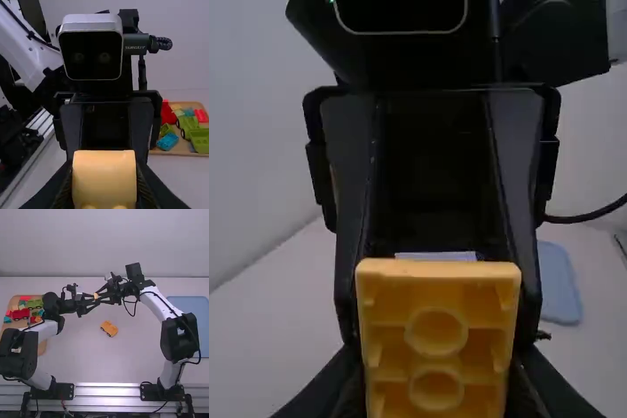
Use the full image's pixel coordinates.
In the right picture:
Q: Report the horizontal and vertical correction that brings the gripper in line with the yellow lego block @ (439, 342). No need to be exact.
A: right by 0 cm and up by 2 cm
